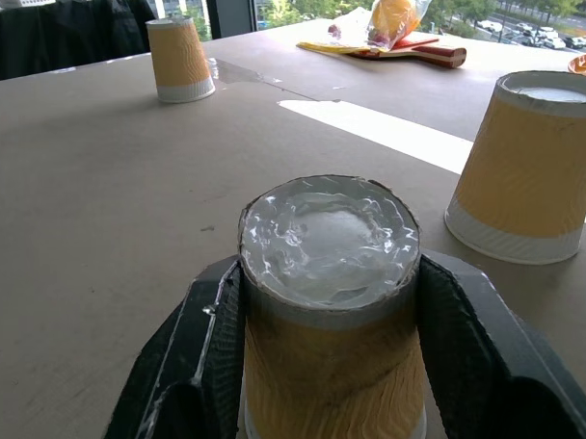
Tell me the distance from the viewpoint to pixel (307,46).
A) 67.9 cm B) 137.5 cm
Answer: A
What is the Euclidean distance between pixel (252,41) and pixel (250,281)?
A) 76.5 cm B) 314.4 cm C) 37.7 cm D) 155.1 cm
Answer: A
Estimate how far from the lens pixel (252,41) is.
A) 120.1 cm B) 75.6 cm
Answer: B
